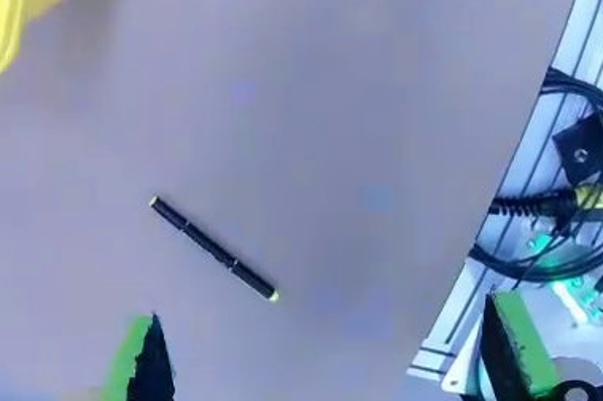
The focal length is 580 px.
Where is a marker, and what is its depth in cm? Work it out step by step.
Position in the image: (158, 206)
Edge pixels: (151, 199), (277, 299)
Apparent span = sqrt((277 - 151)^2 + (299 - 199)^2) = 161 px
Actual span ≈ 13.5 cm
Depth = focal length * actual span / apparent span = 580 * 13.5 / 161 = 48.6 cm
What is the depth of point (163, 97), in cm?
43.2
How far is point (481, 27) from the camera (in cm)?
40.6
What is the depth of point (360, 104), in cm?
42.8
